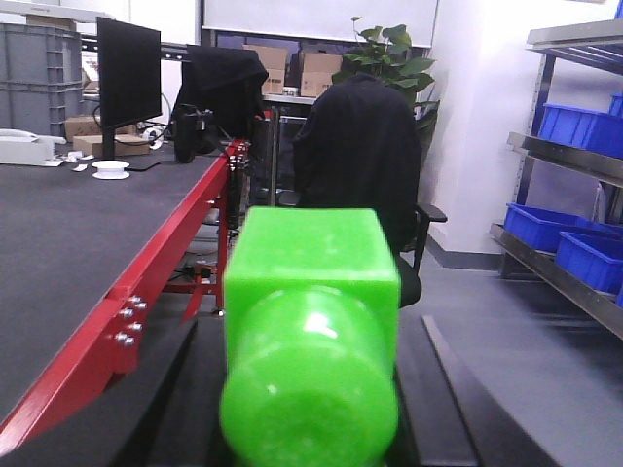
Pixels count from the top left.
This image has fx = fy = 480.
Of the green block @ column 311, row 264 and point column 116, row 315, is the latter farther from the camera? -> Yes
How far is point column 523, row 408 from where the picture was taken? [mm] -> I'd say 1781 mm.
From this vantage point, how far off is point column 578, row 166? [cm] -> 217.1 cm or so.
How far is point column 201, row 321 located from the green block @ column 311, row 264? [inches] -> Around 1.3 in.
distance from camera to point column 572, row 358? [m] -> 2.120 m.
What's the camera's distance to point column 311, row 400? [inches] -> 3.0 in from the camera.
